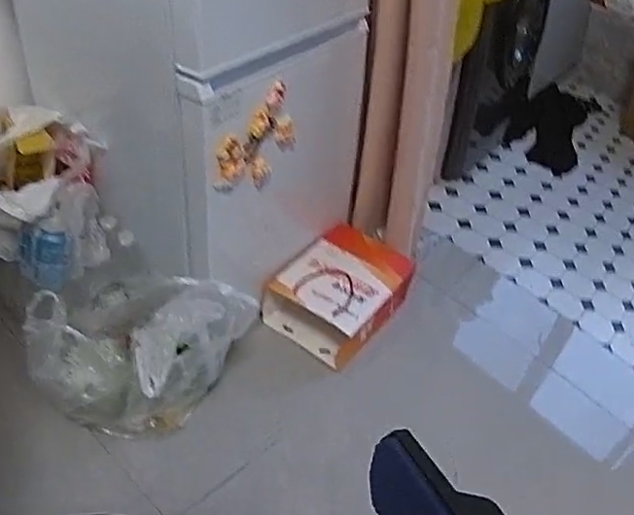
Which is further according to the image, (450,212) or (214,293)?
(450,212)

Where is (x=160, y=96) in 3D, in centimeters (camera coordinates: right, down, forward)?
(-22.9, -24.7, 86.7)

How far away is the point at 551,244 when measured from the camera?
5.141ft

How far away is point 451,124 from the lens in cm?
158.1

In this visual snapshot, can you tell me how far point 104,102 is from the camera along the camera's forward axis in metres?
0.967

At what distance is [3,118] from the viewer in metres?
1.049

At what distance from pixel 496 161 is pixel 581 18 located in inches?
38.22

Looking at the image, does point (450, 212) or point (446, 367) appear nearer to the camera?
point (446, 367)

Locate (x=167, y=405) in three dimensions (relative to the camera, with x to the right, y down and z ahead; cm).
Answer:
(-24.6, 25.2, 96.9)

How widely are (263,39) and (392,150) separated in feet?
1.506

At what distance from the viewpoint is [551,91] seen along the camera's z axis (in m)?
2.250

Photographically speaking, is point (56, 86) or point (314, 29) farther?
point (56, 86)

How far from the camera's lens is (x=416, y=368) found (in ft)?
3.952

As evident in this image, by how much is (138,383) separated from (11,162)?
487 millimetres

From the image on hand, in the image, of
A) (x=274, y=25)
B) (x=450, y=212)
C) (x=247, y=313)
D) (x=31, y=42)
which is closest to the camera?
(x=274, y=25)

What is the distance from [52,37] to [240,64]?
0.400m

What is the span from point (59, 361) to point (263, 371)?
40.5 cm

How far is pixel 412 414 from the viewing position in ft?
3.680

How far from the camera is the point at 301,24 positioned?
918mm

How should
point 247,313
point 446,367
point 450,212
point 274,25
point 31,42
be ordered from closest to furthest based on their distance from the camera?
point 274,25
point 247,313
point 31,42
point 446,367
point 450,212

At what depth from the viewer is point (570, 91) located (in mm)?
2330

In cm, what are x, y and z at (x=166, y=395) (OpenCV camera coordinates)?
(-23.8, 22.6, 93.0)

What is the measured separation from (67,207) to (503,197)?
1235 mm
